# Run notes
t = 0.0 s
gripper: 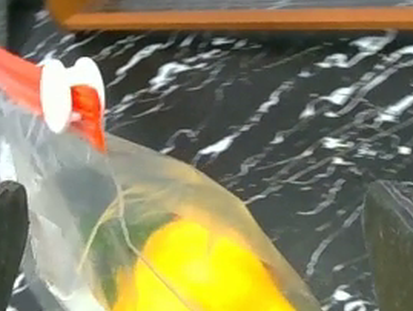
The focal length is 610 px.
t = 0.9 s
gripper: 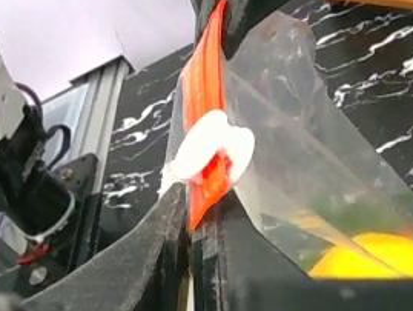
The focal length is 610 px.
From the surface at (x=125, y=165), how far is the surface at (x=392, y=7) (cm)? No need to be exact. Around 33 cm.
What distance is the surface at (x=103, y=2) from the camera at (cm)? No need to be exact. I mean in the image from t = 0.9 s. Around 83 cm.
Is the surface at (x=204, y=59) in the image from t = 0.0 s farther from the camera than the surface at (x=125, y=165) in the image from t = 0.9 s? No.
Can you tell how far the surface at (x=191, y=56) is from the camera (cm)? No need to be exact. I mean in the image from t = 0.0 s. Around 60 cm.
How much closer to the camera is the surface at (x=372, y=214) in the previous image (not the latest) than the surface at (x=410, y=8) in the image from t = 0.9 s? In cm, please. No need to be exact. 44 cm.
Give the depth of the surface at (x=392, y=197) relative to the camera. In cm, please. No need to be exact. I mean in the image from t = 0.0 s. Around 13 cm.
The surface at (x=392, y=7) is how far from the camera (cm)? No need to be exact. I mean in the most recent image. Around 60 cm.
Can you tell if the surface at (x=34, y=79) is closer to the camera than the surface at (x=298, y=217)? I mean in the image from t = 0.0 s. Yes.
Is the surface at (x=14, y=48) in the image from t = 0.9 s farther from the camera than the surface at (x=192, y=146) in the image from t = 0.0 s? Yes.
